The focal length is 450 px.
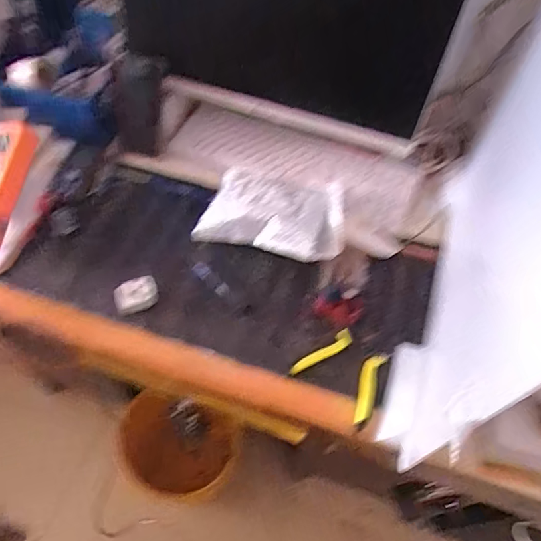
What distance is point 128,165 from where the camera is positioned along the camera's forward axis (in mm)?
804

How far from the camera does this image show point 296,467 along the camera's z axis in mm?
1135

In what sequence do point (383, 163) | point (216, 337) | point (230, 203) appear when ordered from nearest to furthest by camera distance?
point (216, 337)
point (230, 203)
point (383, 163)

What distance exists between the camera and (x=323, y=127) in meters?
0.800

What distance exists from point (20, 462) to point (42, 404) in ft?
0.537

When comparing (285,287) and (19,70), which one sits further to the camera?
(19,70)

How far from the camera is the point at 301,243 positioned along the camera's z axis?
2.211 ft

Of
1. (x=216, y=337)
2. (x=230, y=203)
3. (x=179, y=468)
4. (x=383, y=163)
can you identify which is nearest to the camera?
(x=216, y=337)

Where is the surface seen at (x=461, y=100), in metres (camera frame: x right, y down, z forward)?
(0.320, -0.286, 0.755)

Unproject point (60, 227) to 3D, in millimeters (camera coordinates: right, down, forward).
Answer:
(-338, -69, 725)

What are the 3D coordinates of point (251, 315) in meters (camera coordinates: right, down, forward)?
(-0.027, 0.064, 0.647)

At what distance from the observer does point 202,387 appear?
0.607 metres

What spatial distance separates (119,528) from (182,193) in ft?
2.909

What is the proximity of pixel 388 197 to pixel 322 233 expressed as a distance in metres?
0.165

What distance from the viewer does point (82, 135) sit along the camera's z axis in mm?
809

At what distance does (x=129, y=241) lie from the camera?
0.733 m

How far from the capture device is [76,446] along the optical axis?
1.283 meters

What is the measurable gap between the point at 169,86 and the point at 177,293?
0.379m

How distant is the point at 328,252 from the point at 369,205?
139 millimetres

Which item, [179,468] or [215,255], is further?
[179,468]

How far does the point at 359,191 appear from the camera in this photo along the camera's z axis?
767 mm

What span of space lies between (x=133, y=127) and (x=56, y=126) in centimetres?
13.2

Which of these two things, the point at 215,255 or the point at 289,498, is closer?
the point at 215,255
